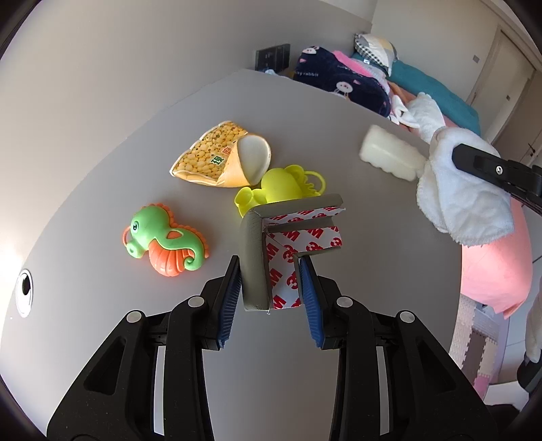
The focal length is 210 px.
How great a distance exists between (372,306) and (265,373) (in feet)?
0.345

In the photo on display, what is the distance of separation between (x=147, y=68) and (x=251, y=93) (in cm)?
18.5

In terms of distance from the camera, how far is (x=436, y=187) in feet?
0.373

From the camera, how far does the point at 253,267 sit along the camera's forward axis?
96 mm

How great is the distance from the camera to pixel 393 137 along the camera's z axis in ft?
0.702

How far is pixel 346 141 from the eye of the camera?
0.885 ft

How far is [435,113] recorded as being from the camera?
752 mm

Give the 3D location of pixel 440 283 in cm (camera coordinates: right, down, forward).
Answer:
(19.0, 7.6, 16.9)

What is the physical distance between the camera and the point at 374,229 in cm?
19.7

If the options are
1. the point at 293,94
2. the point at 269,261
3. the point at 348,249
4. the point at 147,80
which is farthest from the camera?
the point at 293,94

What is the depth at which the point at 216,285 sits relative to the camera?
0.090m

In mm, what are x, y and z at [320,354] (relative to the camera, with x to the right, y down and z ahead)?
(38, 107, 132)

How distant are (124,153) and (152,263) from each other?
0.182 m

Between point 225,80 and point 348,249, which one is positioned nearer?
point 348,249

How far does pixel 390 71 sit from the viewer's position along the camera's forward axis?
1.192 m

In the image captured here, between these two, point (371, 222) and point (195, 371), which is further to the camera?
point (371, 222)

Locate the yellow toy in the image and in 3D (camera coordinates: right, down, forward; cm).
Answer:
(280, 185), at (0.8, -2.6, 17.5)

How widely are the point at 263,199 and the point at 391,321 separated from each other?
0.139 m

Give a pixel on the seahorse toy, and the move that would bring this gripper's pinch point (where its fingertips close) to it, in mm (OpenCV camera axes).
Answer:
[166,243], offset (-80, -14, 13)
